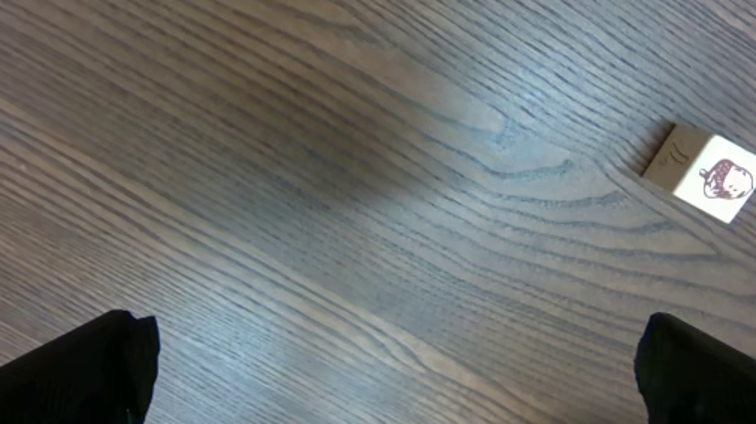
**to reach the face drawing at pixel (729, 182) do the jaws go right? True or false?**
True.

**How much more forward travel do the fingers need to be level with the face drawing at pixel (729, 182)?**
4.4 in.

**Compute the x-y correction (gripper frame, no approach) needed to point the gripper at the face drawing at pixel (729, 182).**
Right 6.0 in and down 0.9 in.

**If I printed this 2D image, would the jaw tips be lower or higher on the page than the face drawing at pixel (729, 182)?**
Lower.

